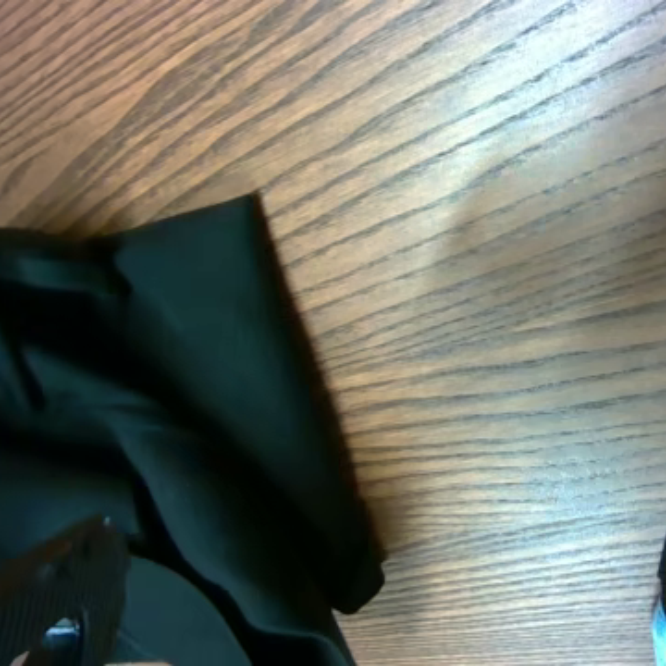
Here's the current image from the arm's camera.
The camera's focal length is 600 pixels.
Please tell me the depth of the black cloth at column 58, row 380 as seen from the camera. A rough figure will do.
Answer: 21 cm
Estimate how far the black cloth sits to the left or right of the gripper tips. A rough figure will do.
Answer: left 12 cm
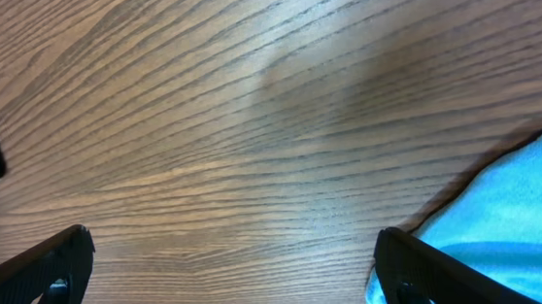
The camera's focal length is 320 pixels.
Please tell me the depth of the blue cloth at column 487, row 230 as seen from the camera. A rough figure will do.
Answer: 17 cm
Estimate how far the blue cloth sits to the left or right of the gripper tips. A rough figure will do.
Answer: right 14 cm
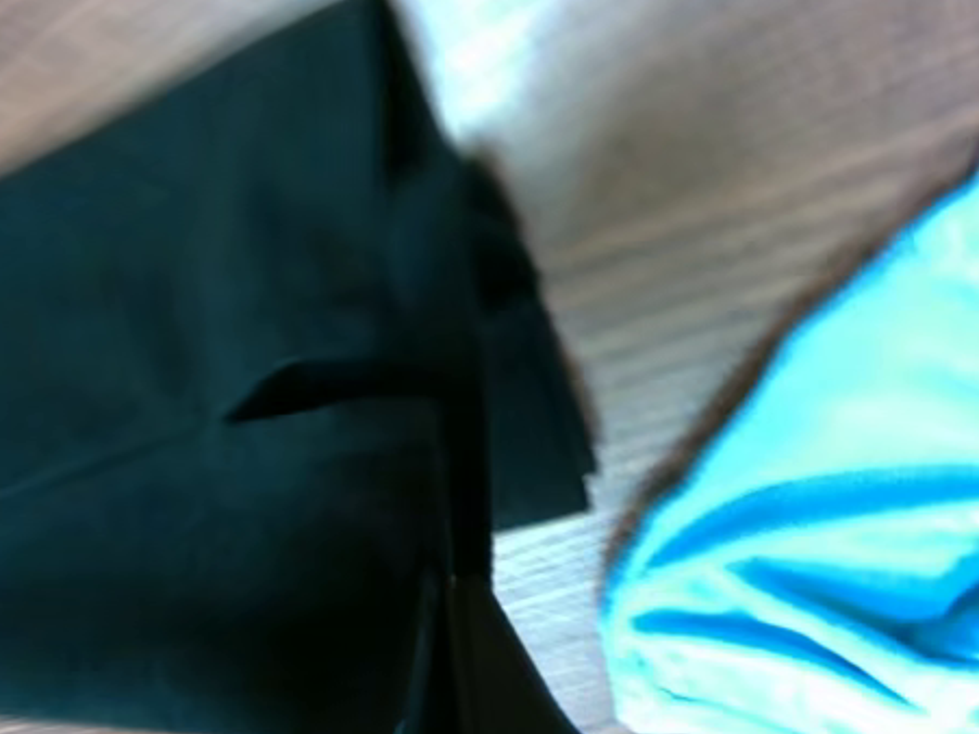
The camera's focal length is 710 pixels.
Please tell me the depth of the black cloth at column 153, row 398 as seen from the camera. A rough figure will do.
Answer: 22 cm
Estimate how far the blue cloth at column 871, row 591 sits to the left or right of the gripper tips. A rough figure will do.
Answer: right 13 cm
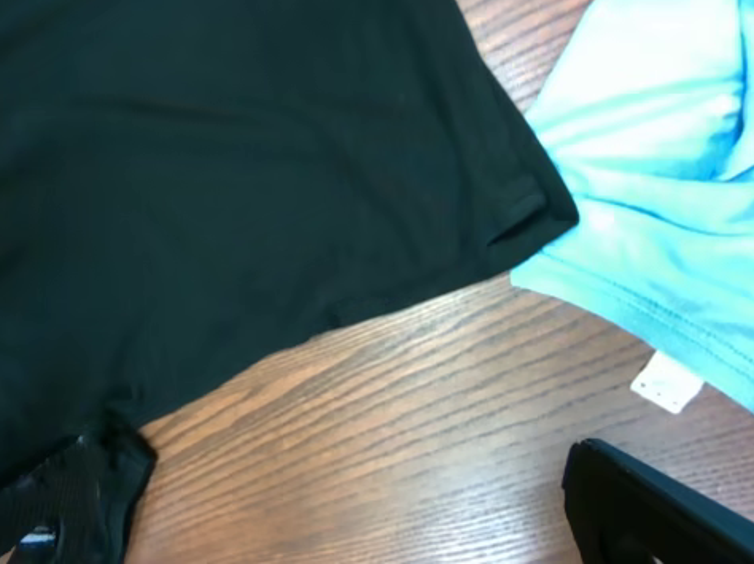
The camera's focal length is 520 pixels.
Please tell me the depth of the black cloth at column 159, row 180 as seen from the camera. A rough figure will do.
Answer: 38 cm
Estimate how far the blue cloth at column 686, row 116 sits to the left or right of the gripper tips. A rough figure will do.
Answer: right 18 cm
